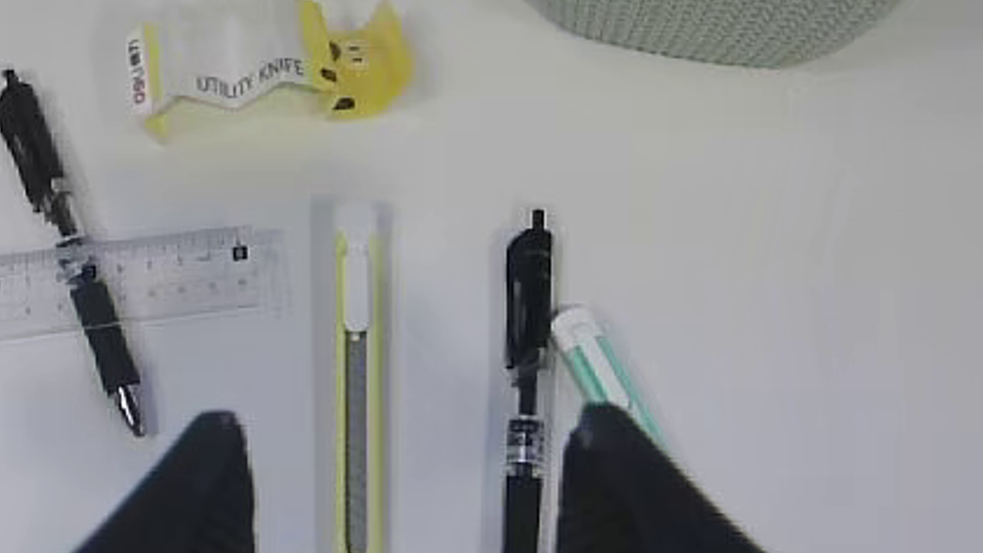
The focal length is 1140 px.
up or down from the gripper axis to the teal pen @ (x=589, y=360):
down
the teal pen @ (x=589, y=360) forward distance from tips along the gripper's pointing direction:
21.6 cm
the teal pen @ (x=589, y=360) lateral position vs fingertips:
right by 6.5 cm
